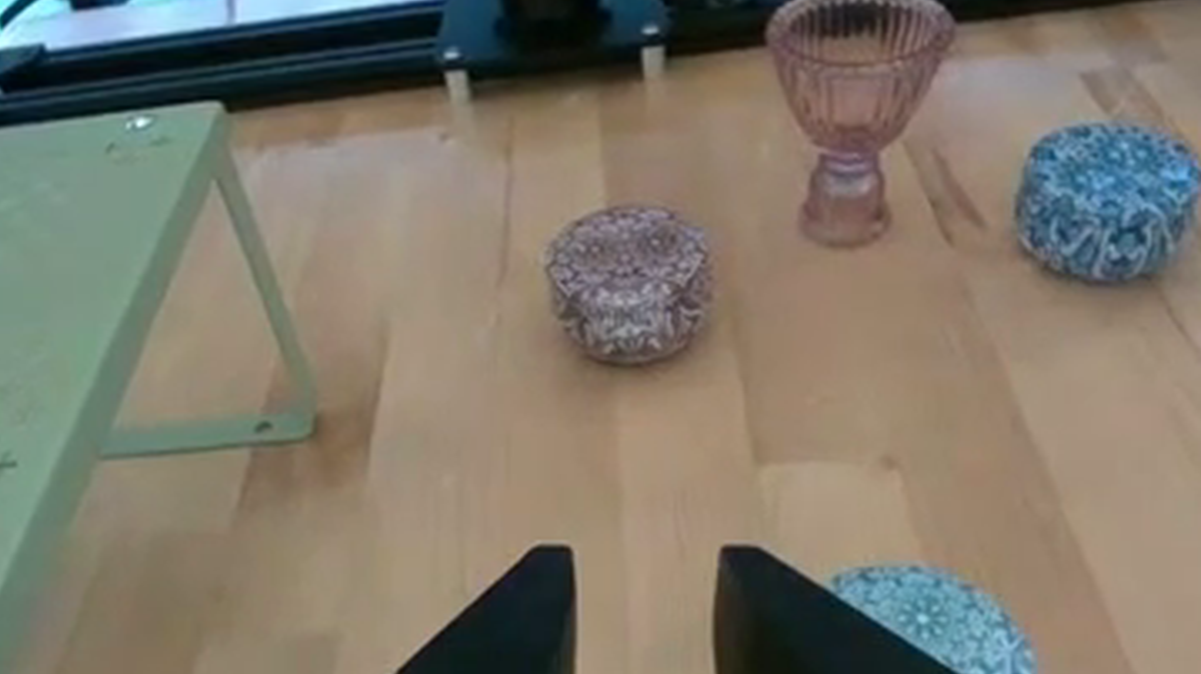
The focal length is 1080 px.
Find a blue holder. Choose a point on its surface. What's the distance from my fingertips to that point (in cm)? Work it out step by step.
Where the fingertips would meet: pixel (640, 593), depth ≈ 11.0 cm
Blue holder: pixel (1112, 181), depth ≈ 41.2 cm
Forward = object depth - fingertip depth = 41.2 - 11.0 = 30.2 cm
Right of the fingertips ≈ 21.0 cm
Down from the fingertips ≈ -10.5 cm
Total distance = √(forward² + right² + down²) = √(30.2² + 21.0² + (-10.5)²) = 38.3 cm
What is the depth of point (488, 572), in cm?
36.9
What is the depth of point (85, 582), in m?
0.39
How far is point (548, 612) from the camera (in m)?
0.09
